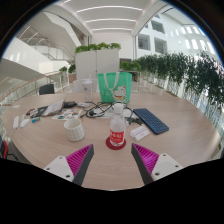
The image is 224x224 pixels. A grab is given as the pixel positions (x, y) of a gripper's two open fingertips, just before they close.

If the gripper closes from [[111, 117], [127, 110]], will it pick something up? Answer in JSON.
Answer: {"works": true}

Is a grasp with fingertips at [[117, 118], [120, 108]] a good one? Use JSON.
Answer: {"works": true}

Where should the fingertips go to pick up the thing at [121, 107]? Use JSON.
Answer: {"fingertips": [[108, 113], [126, 114]]}

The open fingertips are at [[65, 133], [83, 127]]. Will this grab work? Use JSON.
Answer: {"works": true}

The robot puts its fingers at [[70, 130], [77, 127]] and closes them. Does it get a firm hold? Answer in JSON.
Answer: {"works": false, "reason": "misses"}

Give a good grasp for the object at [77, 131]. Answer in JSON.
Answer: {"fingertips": [[64, 131], [83, 126]]}

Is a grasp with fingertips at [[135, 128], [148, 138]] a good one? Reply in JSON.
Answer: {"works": true}

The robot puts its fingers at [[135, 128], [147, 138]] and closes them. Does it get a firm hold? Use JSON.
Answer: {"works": true}

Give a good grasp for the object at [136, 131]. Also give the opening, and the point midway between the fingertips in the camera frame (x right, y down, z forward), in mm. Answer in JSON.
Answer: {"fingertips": [[127, 133], [141, 141]], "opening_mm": 76, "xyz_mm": [98, 118, 374]}

